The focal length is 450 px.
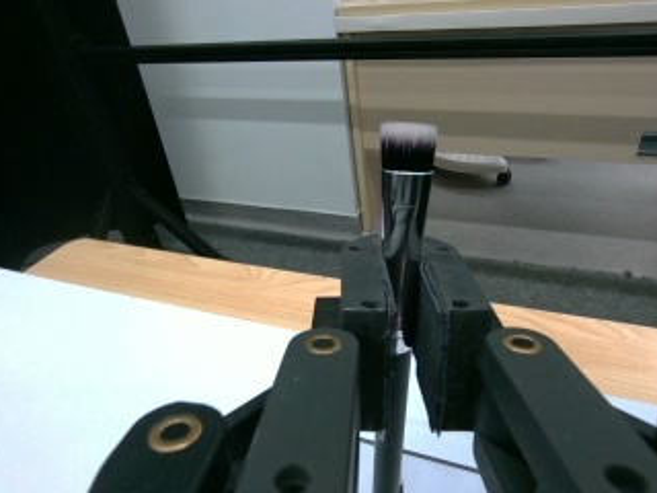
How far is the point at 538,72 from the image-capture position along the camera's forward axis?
112.2cm

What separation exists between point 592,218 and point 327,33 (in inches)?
42.53

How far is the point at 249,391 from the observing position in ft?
1.116

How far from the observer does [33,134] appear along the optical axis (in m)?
1.338

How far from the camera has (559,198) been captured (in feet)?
5.356

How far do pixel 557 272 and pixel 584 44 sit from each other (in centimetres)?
73.0

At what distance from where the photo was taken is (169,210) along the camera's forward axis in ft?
5.242

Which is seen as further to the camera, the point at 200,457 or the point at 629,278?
the point at 629,278

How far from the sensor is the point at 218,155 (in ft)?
5.408

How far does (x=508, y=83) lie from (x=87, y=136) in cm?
124.1

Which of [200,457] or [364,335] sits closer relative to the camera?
[200,457]

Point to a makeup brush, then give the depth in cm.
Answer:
(409, 173), 9.2 cm

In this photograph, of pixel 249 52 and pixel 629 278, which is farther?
pixel 629 278

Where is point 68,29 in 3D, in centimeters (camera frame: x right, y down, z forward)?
(-70.5, -59.1, 125.3)

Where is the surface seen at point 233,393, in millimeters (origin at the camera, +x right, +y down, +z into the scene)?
(-71, 111, 341)

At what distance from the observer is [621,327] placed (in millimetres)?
361

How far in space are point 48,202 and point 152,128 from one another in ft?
1.278

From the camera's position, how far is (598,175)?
1.736 m
